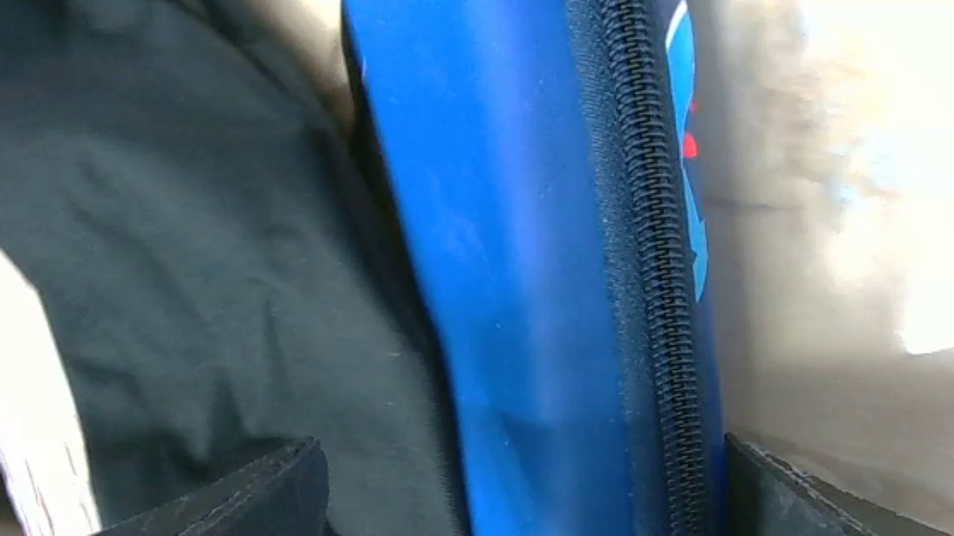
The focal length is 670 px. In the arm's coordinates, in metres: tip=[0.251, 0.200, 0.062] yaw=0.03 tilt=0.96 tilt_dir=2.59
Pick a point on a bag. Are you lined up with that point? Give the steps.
Bag: pixel (161, 173)
Spot straight below the gripper: (519, 451)
Error right in the picture ≈ -0.120 m
Error up in the picture ≈ 0.052 m
Picture right, in the arm's axes = (cos(yaw), sin(yaw)) = (cos(0.03), sin(0.03)) = (1.000, 0.030)
Picture up, in the arm's axes = (-sin(yaw), cos(yaw)) = (-0.030, 1.000)
Move = error right · picture right + error up · picture up = -0.120 · (1.000, 0.030) + 0.052 · (-0.030, 1.000) = (-0.122, 0.048) m
New position = tip + move = (0.251, 0.200) + (-0.122, 0.048) = (0.129, 0.248) m
Distance to move = √((-0.122)² + 0.048²) = 0.131 m
Lined up (within 0.02 m)? 0.131 ≥ 0.02, so no
